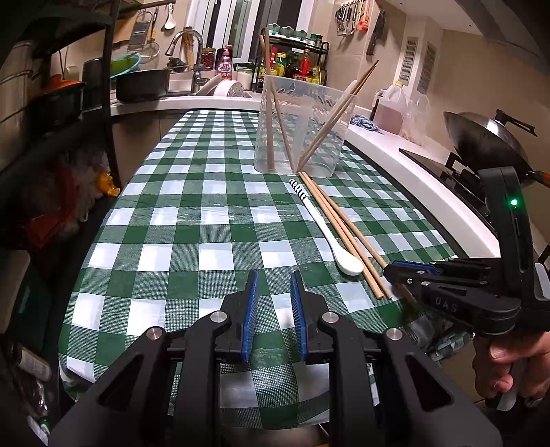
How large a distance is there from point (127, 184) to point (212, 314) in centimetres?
27.0

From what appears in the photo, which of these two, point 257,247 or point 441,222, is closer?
point 257,247

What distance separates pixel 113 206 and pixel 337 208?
29.7 centimetres

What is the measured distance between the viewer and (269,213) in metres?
0.251

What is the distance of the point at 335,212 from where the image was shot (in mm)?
278

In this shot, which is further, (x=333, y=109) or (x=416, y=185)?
(x=416, y=185)

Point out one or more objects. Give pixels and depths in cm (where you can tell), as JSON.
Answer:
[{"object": "chopsticks", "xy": [340, 230], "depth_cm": 24.1}, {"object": "spice rack", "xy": [292, 62], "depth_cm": 98.1}, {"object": "wok", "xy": [488, 141]}, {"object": "oil jug", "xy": [392, 107], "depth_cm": 70.8}, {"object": "white counter", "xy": [406, 172], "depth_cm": 35.8}, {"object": "container", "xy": [303, 127], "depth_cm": 29.8}]

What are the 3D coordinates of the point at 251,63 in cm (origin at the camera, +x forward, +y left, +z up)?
(104.7, 15.0, 100.3)

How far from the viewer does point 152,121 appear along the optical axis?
25.04 inches

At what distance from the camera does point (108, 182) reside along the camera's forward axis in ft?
2.195

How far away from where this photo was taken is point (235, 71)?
1.056 metres

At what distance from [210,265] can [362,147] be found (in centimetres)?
48.2

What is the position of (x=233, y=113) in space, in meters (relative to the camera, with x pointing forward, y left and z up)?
(0.682, 0.153, 0.398)

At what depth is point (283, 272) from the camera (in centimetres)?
18.6

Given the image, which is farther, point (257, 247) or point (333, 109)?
point (333, 109)

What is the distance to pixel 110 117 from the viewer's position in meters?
0.546

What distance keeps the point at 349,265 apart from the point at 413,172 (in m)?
0.287

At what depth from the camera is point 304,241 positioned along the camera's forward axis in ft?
0.726
